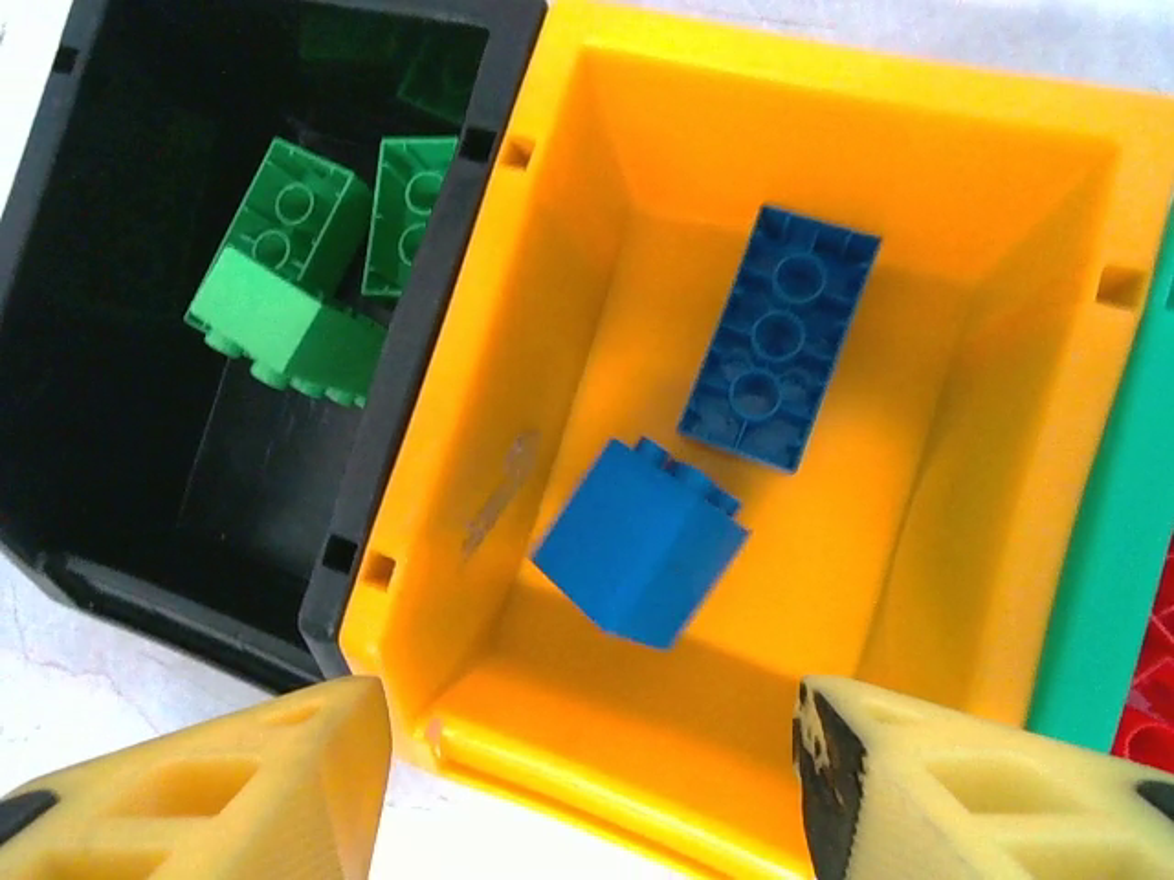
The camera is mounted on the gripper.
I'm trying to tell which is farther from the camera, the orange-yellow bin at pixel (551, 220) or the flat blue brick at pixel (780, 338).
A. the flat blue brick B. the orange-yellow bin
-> A. the flat blue brick
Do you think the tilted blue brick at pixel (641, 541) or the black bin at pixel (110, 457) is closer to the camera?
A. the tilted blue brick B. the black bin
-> A. the tilted blue brick
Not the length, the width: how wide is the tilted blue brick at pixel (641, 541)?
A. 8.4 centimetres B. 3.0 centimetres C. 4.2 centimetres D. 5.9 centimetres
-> C. 4.2 centimetres
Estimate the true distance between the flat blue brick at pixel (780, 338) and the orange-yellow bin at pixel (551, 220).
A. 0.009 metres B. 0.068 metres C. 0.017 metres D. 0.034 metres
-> B. 0.068 metres
